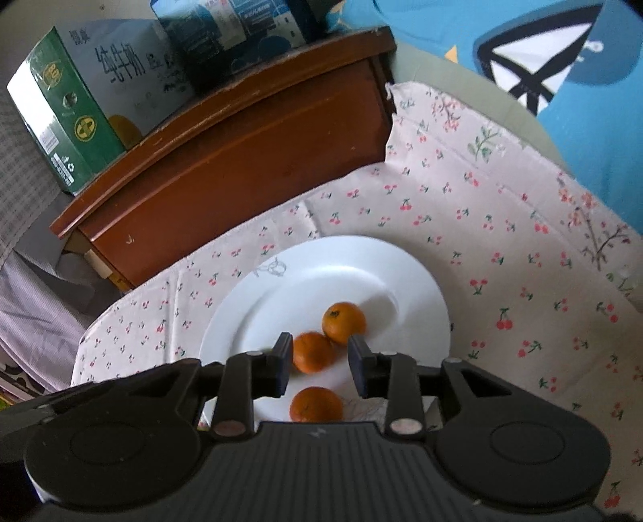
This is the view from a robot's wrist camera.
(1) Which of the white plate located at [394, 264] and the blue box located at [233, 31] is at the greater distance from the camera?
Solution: the blue box
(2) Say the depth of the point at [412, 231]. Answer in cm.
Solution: approximately 26.9 cm
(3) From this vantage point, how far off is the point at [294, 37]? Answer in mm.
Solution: approximately 373 mm
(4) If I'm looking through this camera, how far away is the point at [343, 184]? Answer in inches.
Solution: approximately 13.7 in
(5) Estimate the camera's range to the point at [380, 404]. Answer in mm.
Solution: approximately 170 mm
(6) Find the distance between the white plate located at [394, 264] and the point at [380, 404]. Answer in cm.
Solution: approximately 11.1 cm
